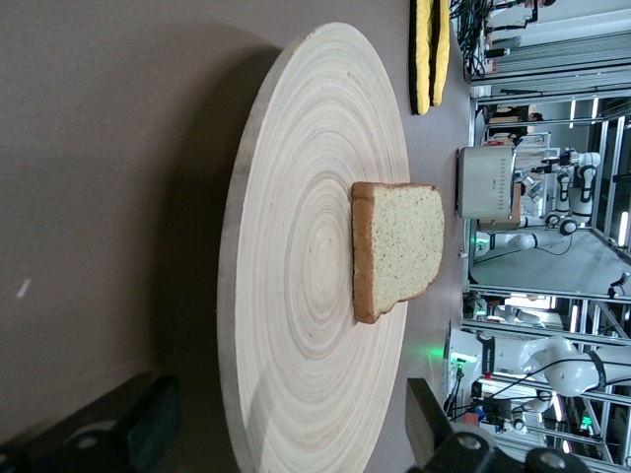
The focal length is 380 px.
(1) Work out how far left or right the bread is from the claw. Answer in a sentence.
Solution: The TCP must translate sideways to align with the bread, by 80 millimetres right.
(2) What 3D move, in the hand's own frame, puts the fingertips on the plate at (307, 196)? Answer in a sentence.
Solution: Using the gripper's own axes, the move from the fingertips to the plate is 3 millimetres right, 83 millimetres up and 79 millimetres forward.
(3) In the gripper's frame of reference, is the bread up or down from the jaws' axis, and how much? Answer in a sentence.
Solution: Relative to where the jaws point in the wrist view, the bread is 42 millimetres up.
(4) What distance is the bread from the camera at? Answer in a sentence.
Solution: The camera is separated from the bread by 334 millimetres.
